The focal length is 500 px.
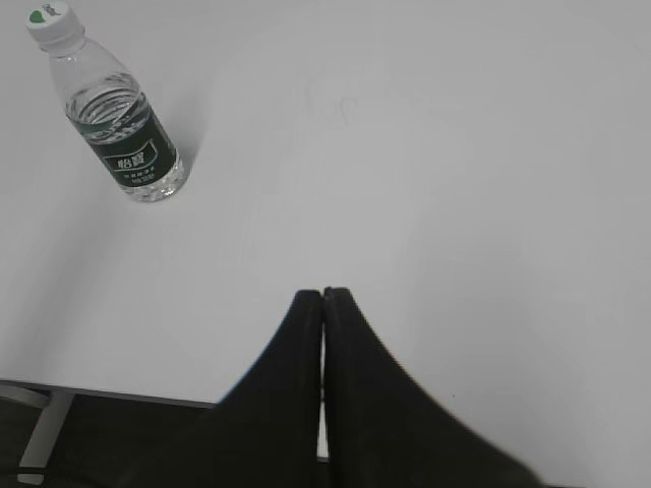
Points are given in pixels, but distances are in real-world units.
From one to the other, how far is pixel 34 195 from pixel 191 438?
0.484 m

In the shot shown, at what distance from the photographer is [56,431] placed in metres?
1.155

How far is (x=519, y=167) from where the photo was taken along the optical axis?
0.420 m

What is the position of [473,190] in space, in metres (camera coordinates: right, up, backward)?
(0.120, 0.029, -0.412)

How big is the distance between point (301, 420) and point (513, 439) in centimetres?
27.7

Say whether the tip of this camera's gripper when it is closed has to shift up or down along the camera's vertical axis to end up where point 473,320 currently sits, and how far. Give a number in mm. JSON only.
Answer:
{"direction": "down", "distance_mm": 41}

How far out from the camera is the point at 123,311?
38.5cm

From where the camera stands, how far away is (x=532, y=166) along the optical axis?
41.9cm

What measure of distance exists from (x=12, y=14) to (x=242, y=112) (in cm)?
41.8

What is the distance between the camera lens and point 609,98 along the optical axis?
1.486ft

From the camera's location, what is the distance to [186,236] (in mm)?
421

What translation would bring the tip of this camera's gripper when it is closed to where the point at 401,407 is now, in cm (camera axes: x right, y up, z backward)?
(1.2, -0.1, 4.9)

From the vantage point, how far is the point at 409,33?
54.8cm

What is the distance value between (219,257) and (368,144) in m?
0.169

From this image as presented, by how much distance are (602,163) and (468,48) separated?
0.617ft

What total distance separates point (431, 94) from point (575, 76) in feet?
0.438

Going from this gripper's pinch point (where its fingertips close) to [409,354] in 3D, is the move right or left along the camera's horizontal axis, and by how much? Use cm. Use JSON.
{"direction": "right", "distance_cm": 5.6}

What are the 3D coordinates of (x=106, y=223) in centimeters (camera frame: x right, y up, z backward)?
(-19.4, 0.2, -44.0)

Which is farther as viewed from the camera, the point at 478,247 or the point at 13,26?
the point at 13,26

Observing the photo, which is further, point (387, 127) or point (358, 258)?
point (387, 127)

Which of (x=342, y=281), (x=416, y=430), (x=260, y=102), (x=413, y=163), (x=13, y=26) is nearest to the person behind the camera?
(x=416, y=430)

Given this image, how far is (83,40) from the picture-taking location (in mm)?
329

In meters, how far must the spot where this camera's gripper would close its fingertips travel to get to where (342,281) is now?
0.257

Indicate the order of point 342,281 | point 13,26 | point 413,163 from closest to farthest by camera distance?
point 342,281
point 413,163
point 13,26

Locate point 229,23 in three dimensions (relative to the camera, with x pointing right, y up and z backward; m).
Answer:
(-0.118, 0.241, -0.601)

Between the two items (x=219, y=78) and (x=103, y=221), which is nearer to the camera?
(x=103, y=221)

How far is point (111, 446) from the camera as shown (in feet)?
3.677
